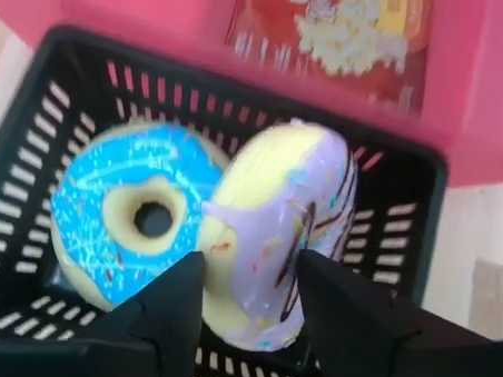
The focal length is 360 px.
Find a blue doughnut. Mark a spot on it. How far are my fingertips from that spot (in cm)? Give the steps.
Where the fingertips would meet: pixel (255, 267), depth ≈ 11.0 cm
Blue doughnut: pixel (160, 150), depth ≈ 14.9 cm
Ahead = object depth − fingertip depth = 14.9 − 11.0 = 3.9 cm
Right of the fingertips ≈ -3.5 cm
Down from the fingertips ≈ -4.1 cm
Total distance = √(ahead² + right² + down²) = √(3.9² + (-3.5)² + (-4.1)²) = 6.7 cm
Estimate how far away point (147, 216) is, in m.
0.16
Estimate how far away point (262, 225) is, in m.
0.10
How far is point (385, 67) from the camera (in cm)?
18.4
